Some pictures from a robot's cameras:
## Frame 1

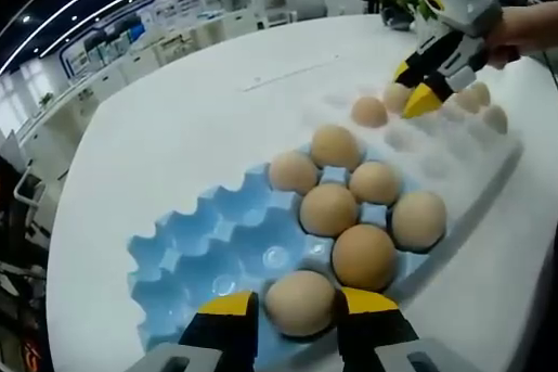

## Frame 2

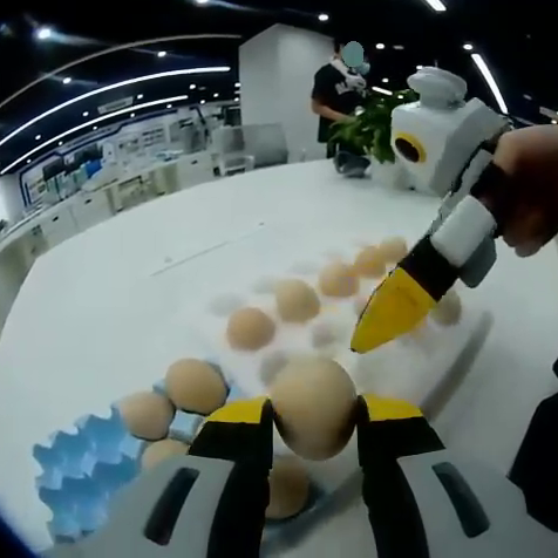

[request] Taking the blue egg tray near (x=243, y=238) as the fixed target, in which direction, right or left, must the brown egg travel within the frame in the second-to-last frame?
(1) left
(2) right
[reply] (1) left
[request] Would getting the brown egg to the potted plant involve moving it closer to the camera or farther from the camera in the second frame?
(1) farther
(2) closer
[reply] (1) farther
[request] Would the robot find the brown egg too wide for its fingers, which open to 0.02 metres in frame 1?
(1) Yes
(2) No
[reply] (1) Yes
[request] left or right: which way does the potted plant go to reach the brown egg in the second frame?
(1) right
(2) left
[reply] (2) left
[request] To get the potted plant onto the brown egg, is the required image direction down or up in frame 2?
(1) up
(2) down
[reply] (2) down
